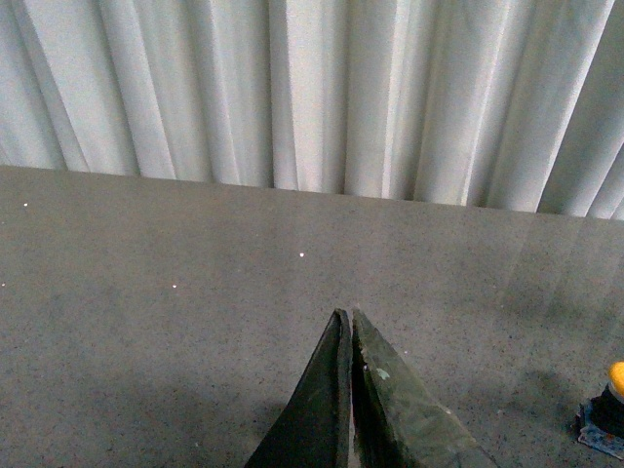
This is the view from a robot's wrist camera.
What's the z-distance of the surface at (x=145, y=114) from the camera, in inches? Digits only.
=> 25.9
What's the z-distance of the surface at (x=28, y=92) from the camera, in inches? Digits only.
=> 26.8
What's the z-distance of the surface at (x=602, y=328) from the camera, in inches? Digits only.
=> 16.8
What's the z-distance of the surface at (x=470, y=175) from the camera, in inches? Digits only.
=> 26.2
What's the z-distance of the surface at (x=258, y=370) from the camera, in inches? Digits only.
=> 14.9
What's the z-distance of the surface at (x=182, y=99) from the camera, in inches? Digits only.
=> 25.9
